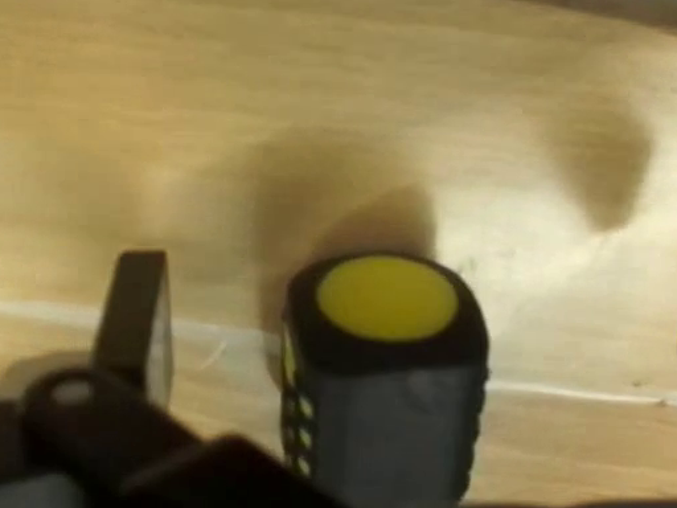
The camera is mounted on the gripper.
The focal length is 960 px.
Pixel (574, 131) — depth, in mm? 155 mm.
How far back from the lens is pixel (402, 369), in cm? 14.6 cm.
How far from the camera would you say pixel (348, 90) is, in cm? 14.5 cm.
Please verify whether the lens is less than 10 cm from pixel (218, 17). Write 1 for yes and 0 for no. 0
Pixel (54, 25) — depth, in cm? 13.3 cm.
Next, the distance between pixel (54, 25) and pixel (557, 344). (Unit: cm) 10.5 cm.
